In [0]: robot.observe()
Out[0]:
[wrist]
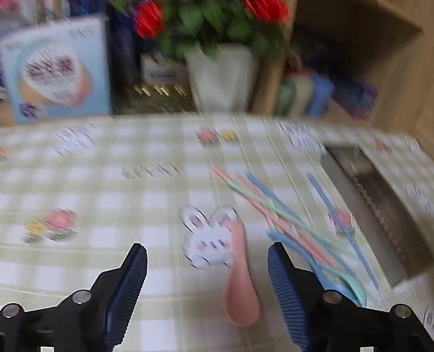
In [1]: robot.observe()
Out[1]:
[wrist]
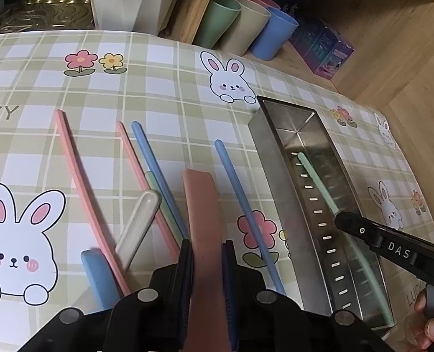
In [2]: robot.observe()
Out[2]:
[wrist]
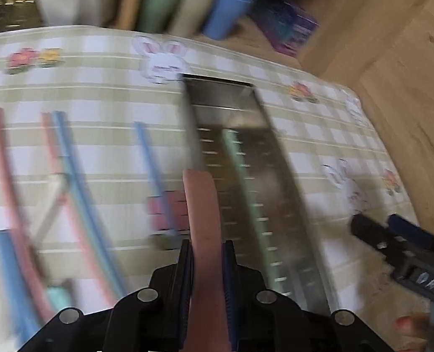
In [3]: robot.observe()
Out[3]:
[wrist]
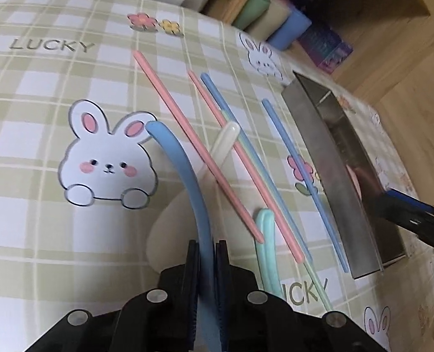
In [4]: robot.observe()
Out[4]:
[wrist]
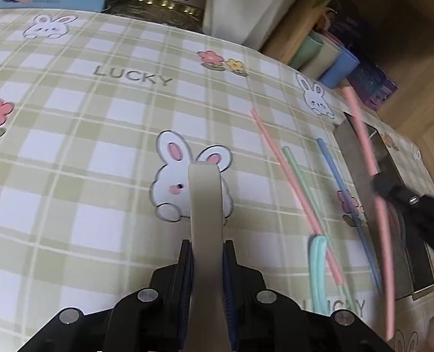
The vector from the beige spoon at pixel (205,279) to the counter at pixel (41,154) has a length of 16.5 cm.
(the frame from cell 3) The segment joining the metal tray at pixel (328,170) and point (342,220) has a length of 6.0 cm.
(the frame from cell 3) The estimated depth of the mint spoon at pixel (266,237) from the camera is 19.5 cm.
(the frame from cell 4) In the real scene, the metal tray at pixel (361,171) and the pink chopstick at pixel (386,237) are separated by 15.5 cm, point to point.
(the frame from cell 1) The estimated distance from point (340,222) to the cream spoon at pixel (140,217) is 18.8 cm.
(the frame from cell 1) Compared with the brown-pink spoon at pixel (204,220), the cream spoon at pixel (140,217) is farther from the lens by 6.8 cm.
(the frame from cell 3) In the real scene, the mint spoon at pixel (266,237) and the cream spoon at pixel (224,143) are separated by 9.0 cm, point to point.
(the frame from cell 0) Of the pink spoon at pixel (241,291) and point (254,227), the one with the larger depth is point (254,227).
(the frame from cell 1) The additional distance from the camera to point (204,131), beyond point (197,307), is 17.0 cm.
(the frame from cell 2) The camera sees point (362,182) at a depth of 37.2 cm.
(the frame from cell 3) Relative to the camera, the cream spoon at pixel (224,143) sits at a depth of 22.9 cm.
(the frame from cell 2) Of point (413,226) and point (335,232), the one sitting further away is point (335,232).
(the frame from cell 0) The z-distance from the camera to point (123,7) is 37.9 cm.
